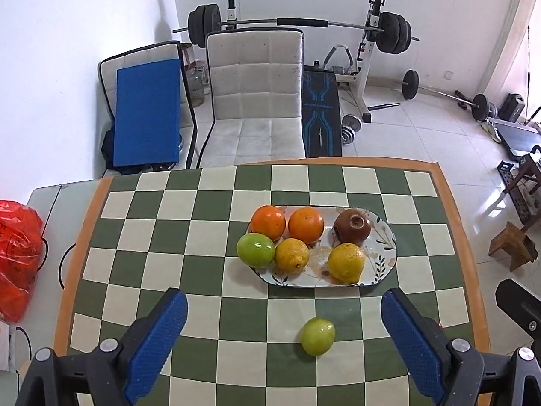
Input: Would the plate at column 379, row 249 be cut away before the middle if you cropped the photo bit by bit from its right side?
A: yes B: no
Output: A
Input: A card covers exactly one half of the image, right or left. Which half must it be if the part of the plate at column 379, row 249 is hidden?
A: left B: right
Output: B
